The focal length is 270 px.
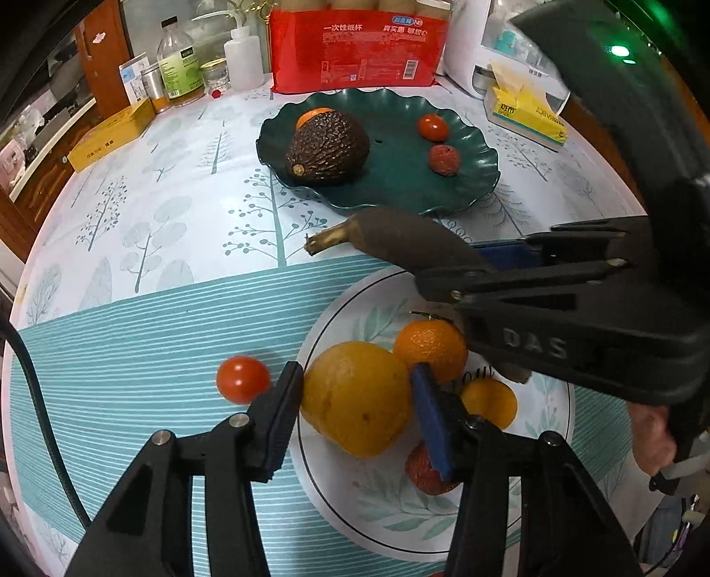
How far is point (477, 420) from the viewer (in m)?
0.07

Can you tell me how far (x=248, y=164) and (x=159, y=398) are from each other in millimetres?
227

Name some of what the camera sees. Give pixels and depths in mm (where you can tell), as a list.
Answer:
- white plate (487, 457): 59 mm
- cherry tomato (242, 380): 125 mm
- lychee (421, 471): 110 mm
- tissue pack (527, 113): 278 mm
- yellow box (111, 133)
- black cable (40, 400)

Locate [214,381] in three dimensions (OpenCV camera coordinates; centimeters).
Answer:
(-8.5, 4.9, 14.7)

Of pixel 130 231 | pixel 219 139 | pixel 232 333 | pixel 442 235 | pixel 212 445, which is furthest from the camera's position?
pixel 219 139

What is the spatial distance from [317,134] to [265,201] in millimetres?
73

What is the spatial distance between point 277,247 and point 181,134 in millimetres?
288

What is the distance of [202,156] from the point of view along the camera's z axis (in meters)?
0.25

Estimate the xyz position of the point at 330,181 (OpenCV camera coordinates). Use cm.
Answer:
(-1.7, -9.2, 19.7)

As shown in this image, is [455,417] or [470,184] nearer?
[455,417]

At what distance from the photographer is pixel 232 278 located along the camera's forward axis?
0.18m

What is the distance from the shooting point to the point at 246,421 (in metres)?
0.07

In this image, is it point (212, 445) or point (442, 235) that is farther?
point (442, 235)

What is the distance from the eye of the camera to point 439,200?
211mm

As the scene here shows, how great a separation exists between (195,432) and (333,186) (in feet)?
0.67

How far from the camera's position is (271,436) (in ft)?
0.24

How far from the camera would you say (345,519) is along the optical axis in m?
0.12

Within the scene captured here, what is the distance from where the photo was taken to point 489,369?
6.20 inches
